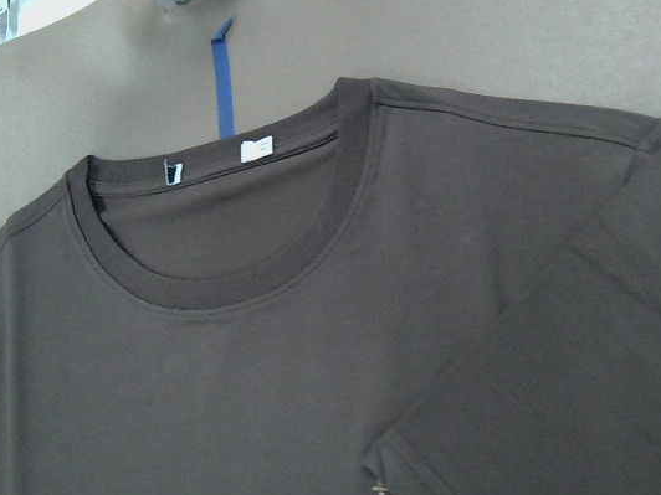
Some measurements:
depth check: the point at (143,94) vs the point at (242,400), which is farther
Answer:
The point at (143,94).
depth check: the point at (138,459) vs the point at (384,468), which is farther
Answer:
The point at (138,459).
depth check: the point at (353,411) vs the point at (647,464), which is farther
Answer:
The point at (353,411).
